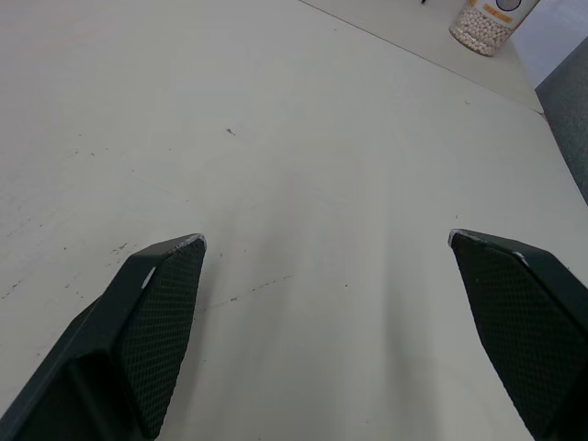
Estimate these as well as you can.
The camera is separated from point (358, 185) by 17.1 centimeters.
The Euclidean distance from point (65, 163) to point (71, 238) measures 3.1 centimeters.
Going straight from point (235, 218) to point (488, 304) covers 8.8 centimeters.
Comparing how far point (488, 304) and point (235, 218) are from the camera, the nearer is point (488, 304).
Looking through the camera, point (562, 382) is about 6.1 centimeters away.
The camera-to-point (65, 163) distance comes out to 12.5 centimeters.
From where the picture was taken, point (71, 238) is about 11.1 centimeters away.
